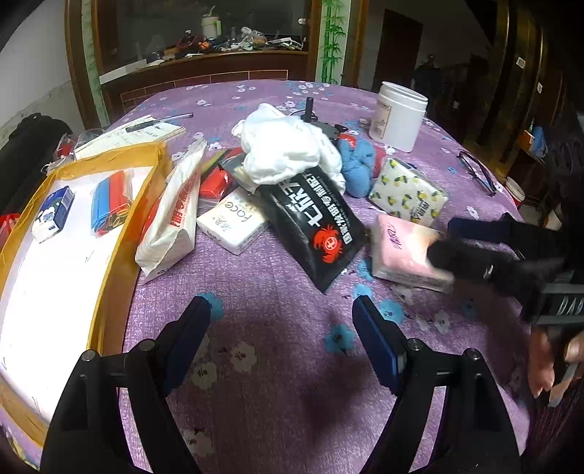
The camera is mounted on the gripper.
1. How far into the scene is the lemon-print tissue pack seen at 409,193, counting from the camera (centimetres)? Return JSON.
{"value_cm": 19.2}
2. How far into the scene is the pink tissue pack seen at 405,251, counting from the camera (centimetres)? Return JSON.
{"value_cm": 15.4}
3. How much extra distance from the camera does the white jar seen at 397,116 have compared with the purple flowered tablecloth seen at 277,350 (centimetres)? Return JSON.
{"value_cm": 14.2}
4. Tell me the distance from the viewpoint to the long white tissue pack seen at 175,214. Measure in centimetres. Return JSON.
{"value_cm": 15.6}
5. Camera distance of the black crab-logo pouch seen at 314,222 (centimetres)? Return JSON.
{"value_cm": 16.1}
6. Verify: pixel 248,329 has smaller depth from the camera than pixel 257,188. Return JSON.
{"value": true}
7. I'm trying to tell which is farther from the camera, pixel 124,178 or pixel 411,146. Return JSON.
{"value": "pixel 411,146"}
